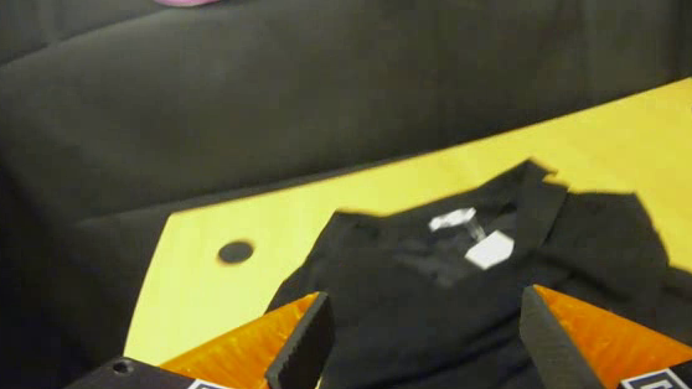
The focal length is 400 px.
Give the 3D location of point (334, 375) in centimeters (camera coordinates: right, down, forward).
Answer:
(-1.6, 16.3, 28.0)

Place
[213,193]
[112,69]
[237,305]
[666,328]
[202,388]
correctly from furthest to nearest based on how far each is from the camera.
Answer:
[213,193], [112,69], [237,305], [666,328], [202,388]

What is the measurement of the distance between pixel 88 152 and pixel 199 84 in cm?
27.3

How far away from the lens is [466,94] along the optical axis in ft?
2.09

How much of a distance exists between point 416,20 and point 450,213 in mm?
348

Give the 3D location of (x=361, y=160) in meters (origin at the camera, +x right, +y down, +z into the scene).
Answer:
(0.027, -0.068, 0.696)

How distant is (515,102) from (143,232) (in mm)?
775

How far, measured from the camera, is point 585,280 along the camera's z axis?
0.993ft

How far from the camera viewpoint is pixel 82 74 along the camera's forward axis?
0.54m

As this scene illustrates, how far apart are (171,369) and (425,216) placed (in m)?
0.40

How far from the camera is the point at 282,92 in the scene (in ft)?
1.98

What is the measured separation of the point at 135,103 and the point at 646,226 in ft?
2.45

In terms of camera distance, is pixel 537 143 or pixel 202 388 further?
pixel 537 143

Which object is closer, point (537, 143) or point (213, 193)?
point (537, 143)

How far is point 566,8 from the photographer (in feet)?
1.74

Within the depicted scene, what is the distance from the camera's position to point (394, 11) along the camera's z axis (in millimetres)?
541

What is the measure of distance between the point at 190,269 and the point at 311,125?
0.33 metres

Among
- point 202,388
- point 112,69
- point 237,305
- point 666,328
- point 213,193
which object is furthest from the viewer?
point 213,193

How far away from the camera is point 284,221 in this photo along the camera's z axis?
526 millimetres

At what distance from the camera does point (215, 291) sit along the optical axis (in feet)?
1.36

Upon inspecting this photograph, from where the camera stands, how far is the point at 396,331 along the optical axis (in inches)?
12.29

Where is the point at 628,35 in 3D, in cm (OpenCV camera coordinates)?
(54.4, -33.4, 55.7)

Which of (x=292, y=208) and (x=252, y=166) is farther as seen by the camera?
(x=252, y=166)
